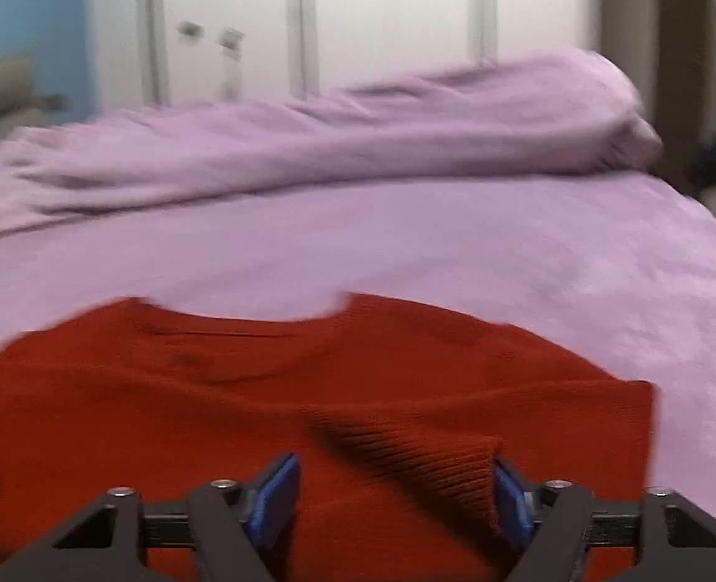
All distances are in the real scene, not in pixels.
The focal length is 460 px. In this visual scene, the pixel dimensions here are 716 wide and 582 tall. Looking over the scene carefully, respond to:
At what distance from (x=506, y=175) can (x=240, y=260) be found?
1.448ft

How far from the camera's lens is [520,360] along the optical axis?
0.244m

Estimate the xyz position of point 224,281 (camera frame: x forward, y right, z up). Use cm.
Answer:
(41.2, -12.2, 1.0)

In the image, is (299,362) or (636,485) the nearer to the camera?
(636,485)

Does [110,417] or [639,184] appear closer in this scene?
[110,417]

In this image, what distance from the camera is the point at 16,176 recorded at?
85.7 centimetres

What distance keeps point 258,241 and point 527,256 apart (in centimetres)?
28.2

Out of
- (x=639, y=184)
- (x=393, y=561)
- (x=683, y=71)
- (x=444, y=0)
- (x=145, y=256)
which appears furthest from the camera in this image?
(x=683, y=71)

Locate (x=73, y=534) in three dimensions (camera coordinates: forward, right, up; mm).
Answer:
(67, -55, -43)

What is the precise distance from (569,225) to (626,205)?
0.151 m

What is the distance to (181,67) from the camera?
2.080m

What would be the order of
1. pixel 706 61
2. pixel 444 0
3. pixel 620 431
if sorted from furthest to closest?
1. pixel 706 61
2. pixel 444 0
3. pixel 620 431

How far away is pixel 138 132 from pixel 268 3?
144.1 cm

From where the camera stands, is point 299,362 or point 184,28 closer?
point 299,362

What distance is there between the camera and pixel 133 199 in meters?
0.722

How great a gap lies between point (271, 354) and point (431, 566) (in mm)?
179

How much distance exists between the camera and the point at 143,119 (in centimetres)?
97.0

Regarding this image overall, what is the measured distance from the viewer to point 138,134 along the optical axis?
2.829 ft

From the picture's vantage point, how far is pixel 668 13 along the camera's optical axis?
8.193 feet

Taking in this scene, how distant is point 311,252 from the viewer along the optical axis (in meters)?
0.453

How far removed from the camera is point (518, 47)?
1793mm

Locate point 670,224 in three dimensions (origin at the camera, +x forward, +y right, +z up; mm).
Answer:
(479, 383, 96)

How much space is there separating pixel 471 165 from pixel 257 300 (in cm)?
43.7
